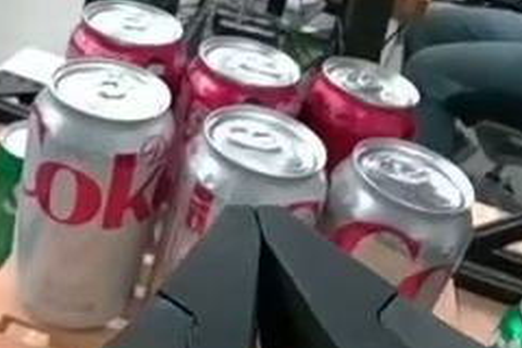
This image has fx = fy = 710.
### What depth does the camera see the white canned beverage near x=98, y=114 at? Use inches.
~11.5 inches

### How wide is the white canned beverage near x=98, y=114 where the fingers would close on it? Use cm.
~5.8 centimeters

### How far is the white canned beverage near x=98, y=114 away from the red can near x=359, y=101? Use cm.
~14.1 centimeters

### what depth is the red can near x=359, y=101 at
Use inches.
~14.1 inches

